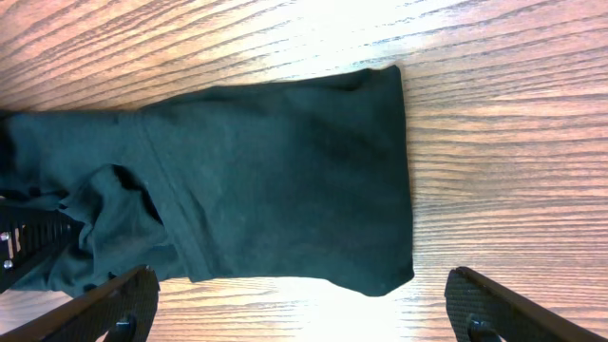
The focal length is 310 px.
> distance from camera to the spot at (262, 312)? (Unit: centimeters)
31.0cm
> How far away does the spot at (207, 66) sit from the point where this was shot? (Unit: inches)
9.1in
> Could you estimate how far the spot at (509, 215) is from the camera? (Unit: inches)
8.6in
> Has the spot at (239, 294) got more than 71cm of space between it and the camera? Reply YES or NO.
NO
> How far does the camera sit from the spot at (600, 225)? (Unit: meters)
0.207m
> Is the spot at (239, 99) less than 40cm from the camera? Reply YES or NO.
YES
